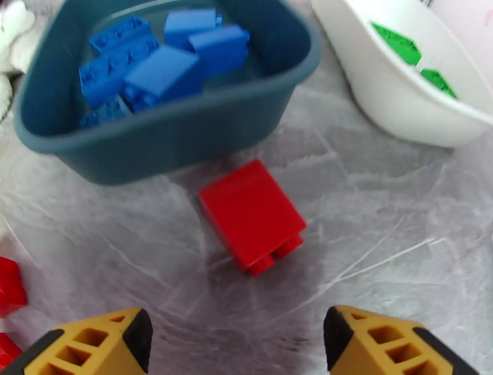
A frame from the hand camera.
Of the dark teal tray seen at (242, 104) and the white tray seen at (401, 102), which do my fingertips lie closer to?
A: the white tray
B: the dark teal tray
B
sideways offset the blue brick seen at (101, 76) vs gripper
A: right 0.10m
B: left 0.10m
B
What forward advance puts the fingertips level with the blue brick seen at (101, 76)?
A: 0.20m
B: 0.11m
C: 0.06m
B
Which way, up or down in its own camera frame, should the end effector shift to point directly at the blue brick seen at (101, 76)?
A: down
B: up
B
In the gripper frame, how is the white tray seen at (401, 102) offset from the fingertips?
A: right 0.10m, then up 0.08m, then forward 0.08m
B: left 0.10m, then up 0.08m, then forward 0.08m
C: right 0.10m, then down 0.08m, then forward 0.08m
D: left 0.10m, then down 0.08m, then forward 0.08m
A
